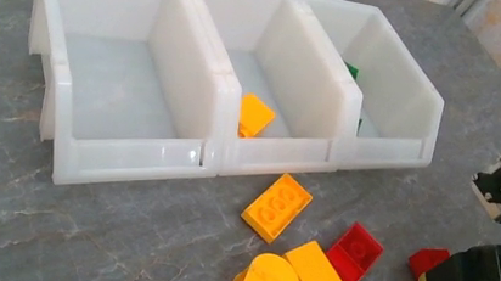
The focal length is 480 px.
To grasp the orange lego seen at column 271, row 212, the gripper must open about 3.1cm.
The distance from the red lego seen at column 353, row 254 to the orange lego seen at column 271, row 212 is 7.2cm.
